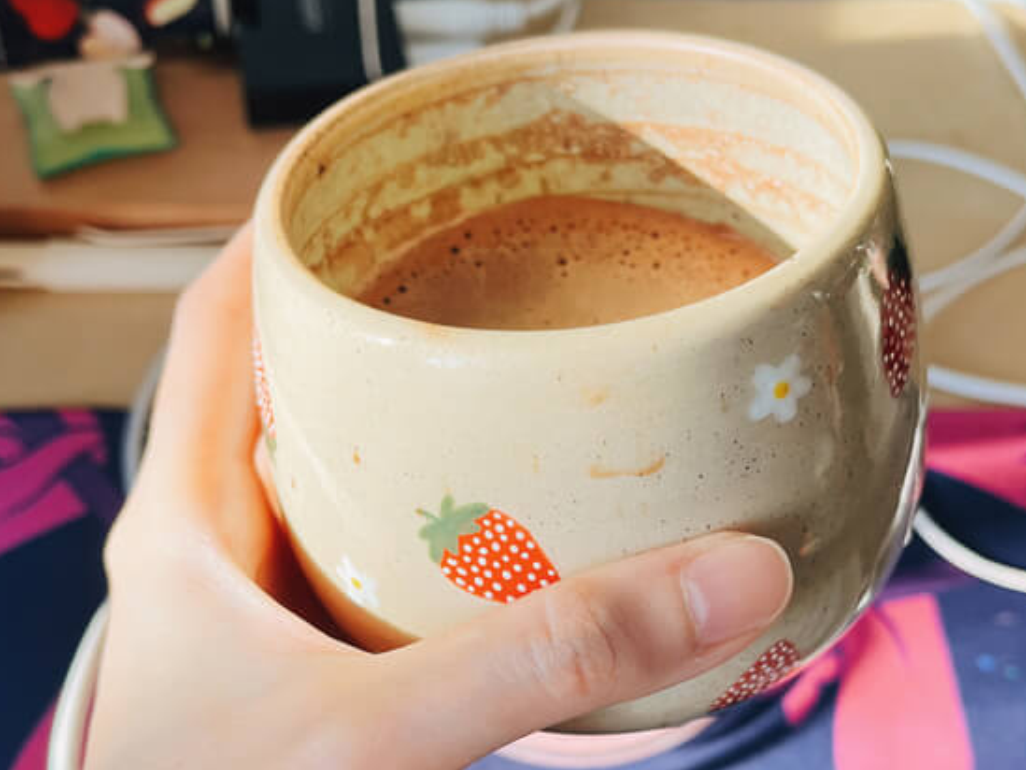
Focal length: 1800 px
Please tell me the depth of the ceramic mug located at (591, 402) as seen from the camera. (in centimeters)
The ceramic mug located at (591, 402) sits about 22.1 cm away.
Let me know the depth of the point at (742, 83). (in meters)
Estimated at 0.271 m.
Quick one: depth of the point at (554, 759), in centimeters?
Close to 33.5 cm.
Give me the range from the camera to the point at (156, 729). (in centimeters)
26.9 cm from the camera.
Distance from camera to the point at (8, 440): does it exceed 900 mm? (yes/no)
No
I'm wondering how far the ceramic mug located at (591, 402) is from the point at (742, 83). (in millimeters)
75 mm
